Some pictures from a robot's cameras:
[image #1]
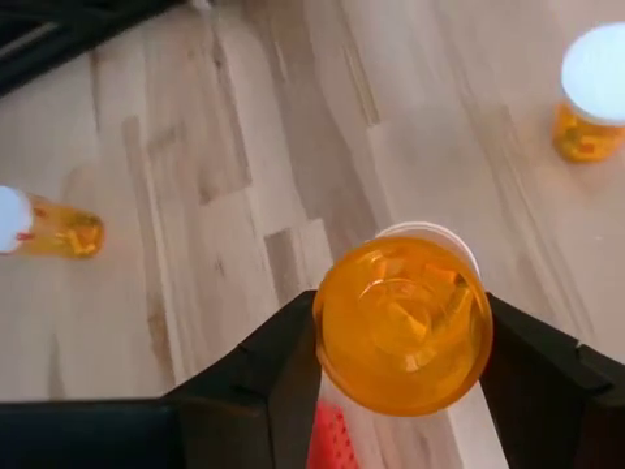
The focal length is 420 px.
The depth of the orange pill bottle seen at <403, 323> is 9.0cm.
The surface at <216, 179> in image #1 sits 32.2cm from the camera.
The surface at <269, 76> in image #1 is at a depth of 32.0cm.
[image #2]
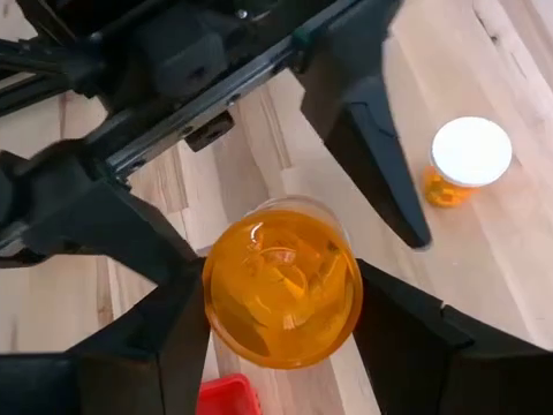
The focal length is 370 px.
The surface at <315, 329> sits 8.9cm from the camera.
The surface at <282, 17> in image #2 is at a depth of 12.7cm.
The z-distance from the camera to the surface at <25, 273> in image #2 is 35.1cm.
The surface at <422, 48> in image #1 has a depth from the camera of 27.5cm.
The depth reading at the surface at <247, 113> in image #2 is 35.4cm.
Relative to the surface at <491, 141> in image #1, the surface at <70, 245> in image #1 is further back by 9.2cm.
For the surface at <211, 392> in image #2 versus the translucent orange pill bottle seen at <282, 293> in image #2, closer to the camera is the translucent orange pill bottle seen at <282, 293> in image #2.
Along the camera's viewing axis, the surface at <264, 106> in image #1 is 31.7cm out.
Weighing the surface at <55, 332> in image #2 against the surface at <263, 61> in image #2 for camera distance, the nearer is the surface at <263, 61> in image #2.
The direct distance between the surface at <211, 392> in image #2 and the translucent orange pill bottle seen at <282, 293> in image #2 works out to 21.7cm.
